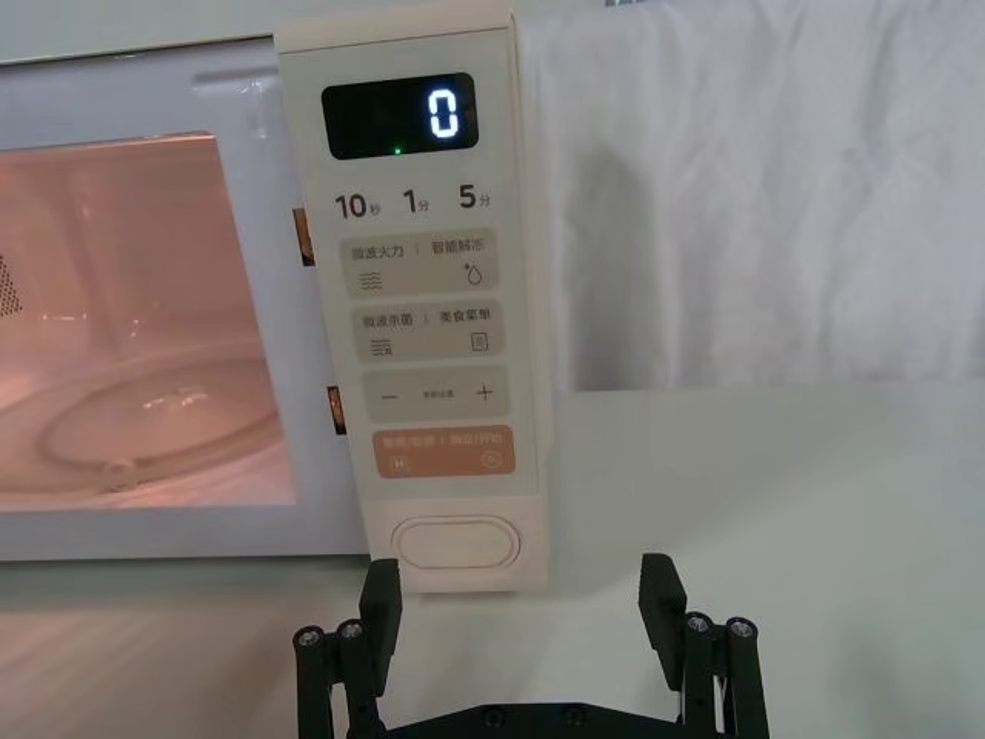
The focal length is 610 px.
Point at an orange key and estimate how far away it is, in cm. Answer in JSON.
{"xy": [444, 450], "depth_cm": 25.3}
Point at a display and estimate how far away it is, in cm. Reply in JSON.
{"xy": [402, 116], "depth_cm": 20.6}
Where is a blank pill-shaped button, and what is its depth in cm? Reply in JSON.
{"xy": [457, 545], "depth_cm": 27.1}
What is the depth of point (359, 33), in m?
0.20
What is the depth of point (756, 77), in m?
0.48
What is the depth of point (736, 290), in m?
0.55
